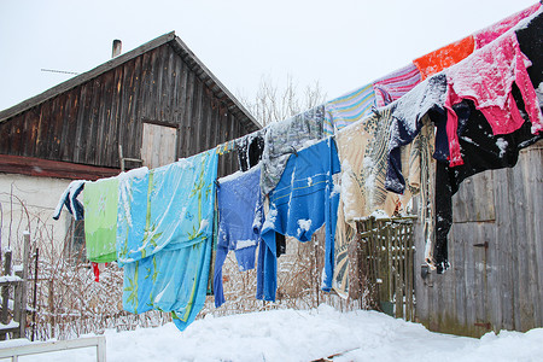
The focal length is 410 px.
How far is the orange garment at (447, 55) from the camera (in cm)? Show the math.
Opposite edges: (418, 70), (474, 42)
Physical size ≈ 36.3 cm
Size in pixels = √((474 - 418)² + (70 - 42)²) = 63 px
Depth = focal length · physical size / size in pixels = 410 · 36.3 / 63 = 236.2 cm
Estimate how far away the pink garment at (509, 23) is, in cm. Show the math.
Opposite edges: (474, 42), (540, 3)
Physical size ≈ 40.4 cm
Size in pixels = √((540 - 474)² + (42 - 3)²) = 77 px
Depth = focal length · physical size / size in pixels = 410 · 40.4 / 77 = 215.1 cm
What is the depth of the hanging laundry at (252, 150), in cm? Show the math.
Opposite edges: (247, 136), (246, 170)
Physical size ≈ 29.0 cm
Size in pixels = √((247 - 246)² + (170 - 136)²) = 34 px
Depth = focal length · physical size / size in pixels = 410 · 29.0 / 34 = 349.7 cm
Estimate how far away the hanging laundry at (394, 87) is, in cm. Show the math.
Opposite edges: (374, 97), (420, 73)
Physical size ≈ 32.6 cm
Size in pixels = √((420 - 374)² + (97 - 73)²) = 52 px
Depth = focal length · physical size / size in pixels = 410 · 32.6 / 52 = 257.0 cm
